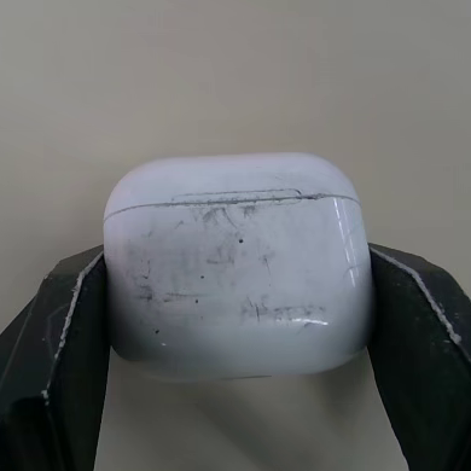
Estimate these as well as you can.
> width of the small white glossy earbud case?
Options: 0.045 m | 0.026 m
0.045 m
